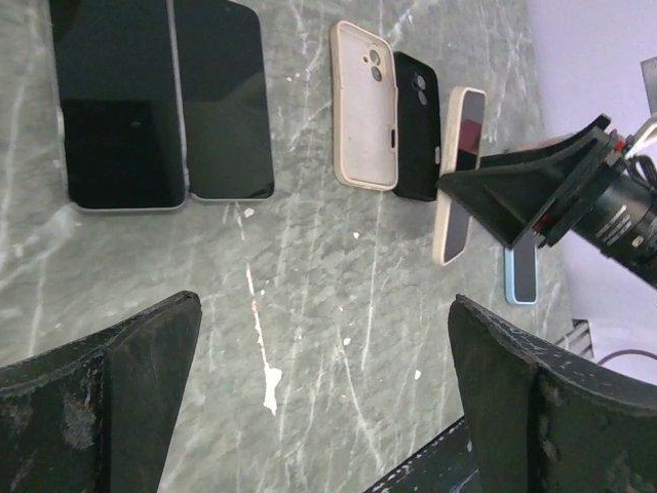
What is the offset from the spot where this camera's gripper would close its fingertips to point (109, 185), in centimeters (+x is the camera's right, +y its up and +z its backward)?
(-12.7, 5.4, -11.4)

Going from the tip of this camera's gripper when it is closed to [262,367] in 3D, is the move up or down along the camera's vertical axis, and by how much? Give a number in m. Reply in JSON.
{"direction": "down", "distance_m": 0.071}

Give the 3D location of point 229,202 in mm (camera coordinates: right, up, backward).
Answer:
(-71, 31, -322)

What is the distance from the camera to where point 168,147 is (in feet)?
0.942

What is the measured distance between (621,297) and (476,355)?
755mm

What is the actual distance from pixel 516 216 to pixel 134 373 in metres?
0.293

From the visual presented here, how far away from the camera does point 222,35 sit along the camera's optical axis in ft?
1.044

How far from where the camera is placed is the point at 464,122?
0.354m

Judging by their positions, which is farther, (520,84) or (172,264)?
(520,84)

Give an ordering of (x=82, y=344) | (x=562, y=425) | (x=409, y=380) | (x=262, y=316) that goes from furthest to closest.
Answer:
1. (x=409, y=380)
2. (x=262, y=316)
3. (x=82, y=344)
4. (x=562, y=425)

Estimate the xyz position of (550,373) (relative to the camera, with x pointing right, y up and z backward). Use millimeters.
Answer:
(41, -23, -79)

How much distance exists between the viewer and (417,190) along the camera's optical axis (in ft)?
1.521

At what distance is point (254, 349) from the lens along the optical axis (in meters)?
0.325

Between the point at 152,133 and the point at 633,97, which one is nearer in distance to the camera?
the point at 152,133

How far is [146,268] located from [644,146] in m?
0.340

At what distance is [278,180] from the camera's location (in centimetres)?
35.3

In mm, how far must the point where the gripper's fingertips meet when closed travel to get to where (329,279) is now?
230

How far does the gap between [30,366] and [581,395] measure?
0.326 ft

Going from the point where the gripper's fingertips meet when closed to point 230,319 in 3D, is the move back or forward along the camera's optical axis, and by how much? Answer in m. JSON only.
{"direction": "forward", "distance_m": 0.166}

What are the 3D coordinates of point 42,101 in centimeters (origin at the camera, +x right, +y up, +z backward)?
(-15.9, 8.1, -24.9)

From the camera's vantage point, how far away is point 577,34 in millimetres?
716

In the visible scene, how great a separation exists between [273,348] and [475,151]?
24.1 cm

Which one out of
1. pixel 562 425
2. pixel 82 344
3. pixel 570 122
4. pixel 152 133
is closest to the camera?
pixel 562 425

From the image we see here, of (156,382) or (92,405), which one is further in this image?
(156,382)

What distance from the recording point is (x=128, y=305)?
270 mm

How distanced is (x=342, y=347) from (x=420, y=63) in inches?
12.32

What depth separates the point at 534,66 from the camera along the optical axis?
27.99 inches
